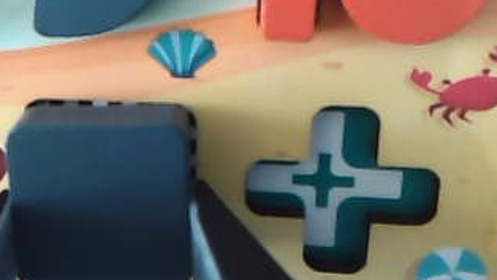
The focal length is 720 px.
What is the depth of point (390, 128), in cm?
13.9
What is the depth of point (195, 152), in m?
0.144
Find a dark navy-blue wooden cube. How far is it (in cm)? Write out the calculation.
Pixel: (102, 173)
Opposite edges: (10, 195), (190, 195)
Apparent size = 190 − 10 = 180 px
Physical size ≈ 2.9 cm
Depth = focal length × physical size ÷ apparent size = 720 × 2.9 ÷ 180 = 11.6 cm
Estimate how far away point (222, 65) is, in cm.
13.9
